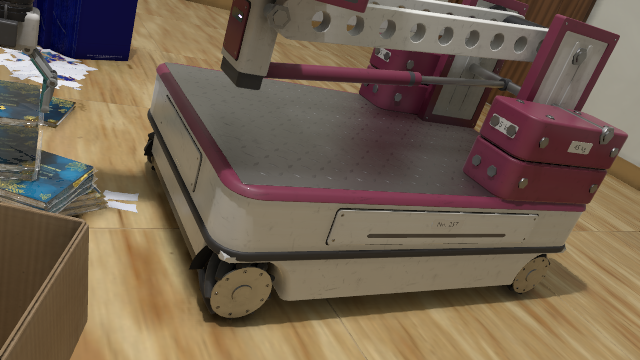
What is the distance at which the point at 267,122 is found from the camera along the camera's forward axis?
3.093ft

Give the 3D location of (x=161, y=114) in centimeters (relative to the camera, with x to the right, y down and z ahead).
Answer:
(-30.2, -12.5, 101.6)

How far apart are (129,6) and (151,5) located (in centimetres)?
108.9

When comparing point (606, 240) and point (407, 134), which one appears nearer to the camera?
point (407, 134)

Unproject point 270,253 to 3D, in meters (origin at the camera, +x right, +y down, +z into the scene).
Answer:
(-0.071, 0.105, 0.762)

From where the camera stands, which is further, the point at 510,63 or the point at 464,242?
the point at 510,63

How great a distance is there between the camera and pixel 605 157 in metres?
1.02

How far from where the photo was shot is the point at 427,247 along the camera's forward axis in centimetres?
91.8

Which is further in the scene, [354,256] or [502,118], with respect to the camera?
[502,118]

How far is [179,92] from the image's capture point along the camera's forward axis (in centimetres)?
95.0

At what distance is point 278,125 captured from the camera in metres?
0.95

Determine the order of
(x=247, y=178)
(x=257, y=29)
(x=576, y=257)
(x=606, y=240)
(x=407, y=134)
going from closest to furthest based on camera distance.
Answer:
(x=247, y=178), (x=257, y=29), (x=407, y=134), (x=576, y=257), (x=606, y=240)

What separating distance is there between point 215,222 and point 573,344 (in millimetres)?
766

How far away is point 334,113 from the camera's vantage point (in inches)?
44.11

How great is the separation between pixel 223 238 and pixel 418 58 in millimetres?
707

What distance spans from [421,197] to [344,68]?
0.942ft

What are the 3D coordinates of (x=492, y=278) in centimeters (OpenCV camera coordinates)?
(34.2, 19.5, 105.9)

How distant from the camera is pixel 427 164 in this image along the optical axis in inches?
39.58

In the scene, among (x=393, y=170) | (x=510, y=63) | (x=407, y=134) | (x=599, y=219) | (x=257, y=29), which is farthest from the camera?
(x=510, y=63)

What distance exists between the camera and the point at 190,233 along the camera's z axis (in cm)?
85.6

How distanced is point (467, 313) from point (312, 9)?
642 mm

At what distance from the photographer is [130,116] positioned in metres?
1.39

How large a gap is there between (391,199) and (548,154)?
32.4 centimetres
